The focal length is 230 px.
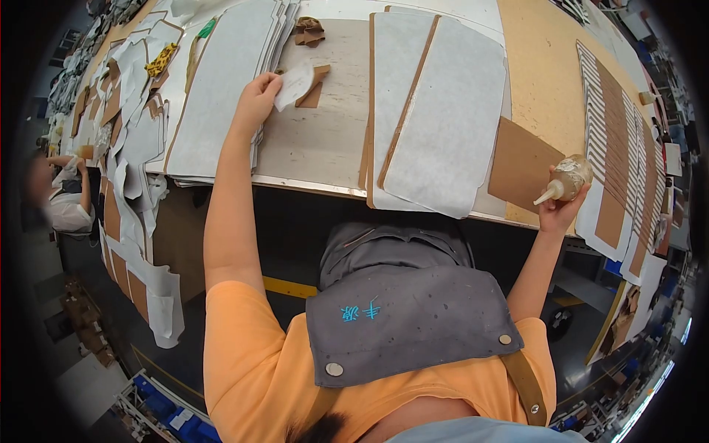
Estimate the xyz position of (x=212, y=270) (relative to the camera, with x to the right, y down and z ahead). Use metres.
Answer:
(-0.199, 0.075, 0.254)

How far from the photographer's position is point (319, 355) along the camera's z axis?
166 millimetres

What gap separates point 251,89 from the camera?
0.888 ft

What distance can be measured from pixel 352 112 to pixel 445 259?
1.024ft

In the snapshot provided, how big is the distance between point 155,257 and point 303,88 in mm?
655

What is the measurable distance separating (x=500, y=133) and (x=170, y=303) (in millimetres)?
1017

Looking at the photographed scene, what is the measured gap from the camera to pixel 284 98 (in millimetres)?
294

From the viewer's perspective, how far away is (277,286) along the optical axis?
5.184 feet

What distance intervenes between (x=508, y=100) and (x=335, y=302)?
47.5 centimetres

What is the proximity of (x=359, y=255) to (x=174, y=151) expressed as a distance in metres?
0.43

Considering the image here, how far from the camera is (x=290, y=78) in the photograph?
0.967 feet

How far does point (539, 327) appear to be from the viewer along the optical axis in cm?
22.7

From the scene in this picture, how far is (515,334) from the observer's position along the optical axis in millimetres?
182

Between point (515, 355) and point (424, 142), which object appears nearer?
point (515, 355)

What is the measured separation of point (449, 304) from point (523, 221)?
11.07 inches

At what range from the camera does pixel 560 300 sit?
869mm

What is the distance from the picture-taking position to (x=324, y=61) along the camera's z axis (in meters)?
0.36

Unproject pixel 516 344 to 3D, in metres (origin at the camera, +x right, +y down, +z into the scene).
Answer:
(0.167, 0.138, 0.169)

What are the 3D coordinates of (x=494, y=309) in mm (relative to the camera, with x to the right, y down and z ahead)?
(159, 113, 219)
